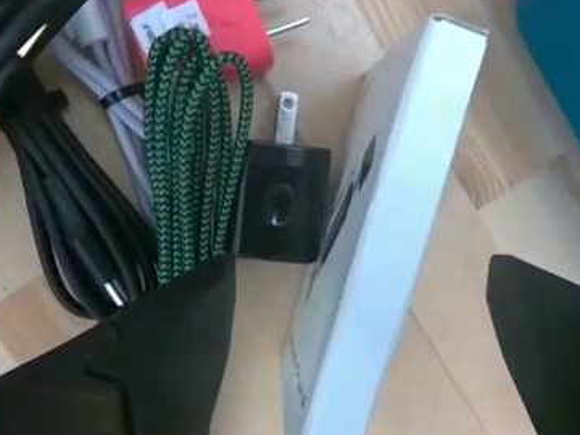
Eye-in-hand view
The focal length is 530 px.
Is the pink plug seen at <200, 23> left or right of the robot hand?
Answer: Left
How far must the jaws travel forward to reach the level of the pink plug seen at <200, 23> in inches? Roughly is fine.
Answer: 3 in
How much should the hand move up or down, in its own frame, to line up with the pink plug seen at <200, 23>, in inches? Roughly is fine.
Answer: Up by 2 in
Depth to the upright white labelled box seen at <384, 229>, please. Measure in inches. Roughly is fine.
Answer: 5 in
